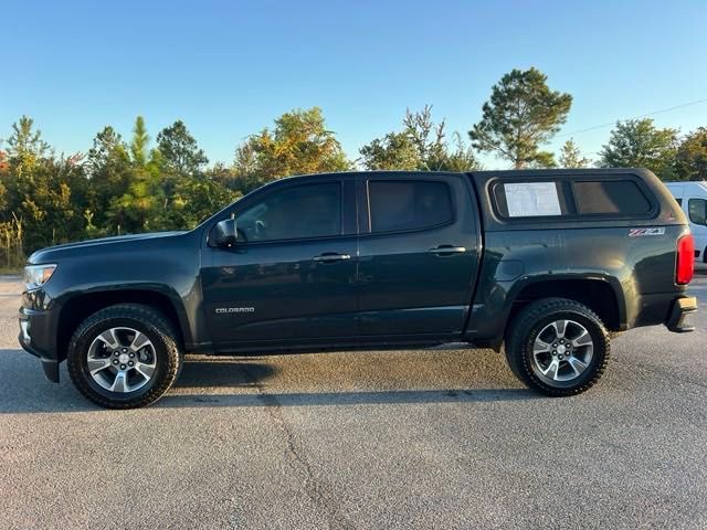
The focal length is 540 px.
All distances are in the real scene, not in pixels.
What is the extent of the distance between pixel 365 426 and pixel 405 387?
3.17 ft

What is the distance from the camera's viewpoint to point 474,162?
86.8 ft

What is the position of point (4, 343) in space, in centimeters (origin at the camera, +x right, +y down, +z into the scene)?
(-417, 95, 645)

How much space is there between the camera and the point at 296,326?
4.47 metres

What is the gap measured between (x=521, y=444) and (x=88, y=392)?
3342 mm

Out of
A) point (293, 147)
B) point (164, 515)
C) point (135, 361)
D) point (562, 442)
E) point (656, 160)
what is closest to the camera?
point (164, 515)

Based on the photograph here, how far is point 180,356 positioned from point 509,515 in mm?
2861

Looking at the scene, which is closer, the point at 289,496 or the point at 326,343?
the point at 289,496

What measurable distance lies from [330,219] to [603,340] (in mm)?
2509

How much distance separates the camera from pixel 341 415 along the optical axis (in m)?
4.16

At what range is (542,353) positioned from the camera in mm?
4609

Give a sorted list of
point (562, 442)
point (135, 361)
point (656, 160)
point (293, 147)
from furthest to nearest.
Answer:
point (656, 160)
point (293, 147)
point (135, 361)
point (562, 442)

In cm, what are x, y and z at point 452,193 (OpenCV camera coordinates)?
(86, -62, 468)

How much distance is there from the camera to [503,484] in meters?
3.12

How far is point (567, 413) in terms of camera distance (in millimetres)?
4191

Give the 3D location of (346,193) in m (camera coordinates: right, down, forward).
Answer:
(-0.06, -0.61, 4.62)

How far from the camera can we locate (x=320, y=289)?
4.43m

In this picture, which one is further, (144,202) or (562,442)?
(144,202)

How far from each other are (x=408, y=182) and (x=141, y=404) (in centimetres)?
289

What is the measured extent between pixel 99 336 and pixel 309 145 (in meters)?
18.9

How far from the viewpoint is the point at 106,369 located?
4375mm

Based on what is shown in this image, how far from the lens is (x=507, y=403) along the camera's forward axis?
4.42 m

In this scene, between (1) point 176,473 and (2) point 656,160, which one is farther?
(2) point 656,160
